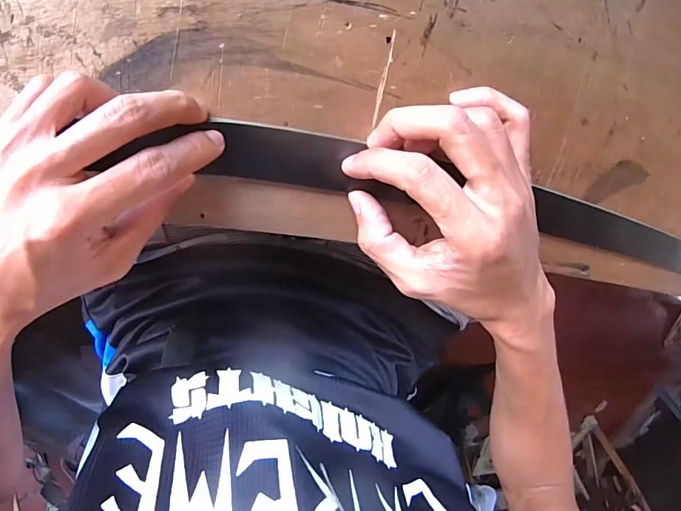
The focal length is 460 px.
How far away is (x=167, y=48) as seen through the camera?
0.193m

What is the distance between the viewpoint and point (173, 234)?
1.324ft

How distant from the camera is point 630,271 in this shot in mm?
342

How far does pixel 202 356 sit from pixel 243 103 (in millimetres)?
205

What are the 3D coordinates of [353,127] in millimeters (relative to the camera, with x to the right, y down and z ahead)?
(8, -67, 234)

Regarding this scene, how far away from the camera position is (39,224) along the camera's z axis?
145mm

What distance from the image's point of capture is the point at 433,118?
0.203 metres

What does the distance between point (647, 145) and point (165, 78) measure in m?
0.323

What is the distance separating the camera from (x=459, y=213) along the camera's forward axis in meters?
0.199

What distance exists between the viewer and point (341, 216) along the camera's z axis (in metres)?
0.256

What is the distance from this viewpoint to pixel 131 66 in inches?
7.58

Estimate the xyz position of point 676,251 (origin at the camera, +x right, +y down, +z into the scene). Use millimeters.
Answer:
(315, -12, 338)

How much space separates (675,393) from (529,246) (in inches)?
122.87

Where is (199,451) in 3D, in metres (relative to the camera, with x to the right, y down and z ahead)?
(-0.086, 0.122, 0.254)

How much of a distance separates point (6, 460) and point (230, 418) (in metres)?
0.184

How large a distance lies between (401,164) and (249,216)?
94mm

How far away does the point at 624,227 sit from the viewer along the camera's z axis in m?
0.310

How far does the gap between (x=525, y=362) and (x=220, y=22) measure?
265 millimetres
